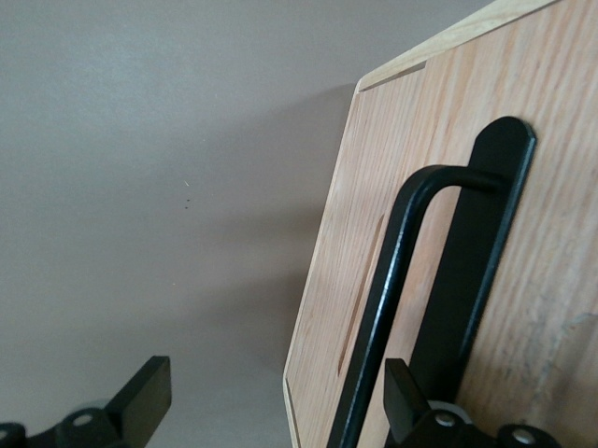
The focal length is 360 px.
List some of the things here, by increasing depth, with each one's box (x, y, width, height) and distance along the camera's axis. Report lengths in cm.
wooden door: [284, 0, 314, 448], 10.1 cm
black metal door handle: [327, 117, 209, 331], 12.0 cm

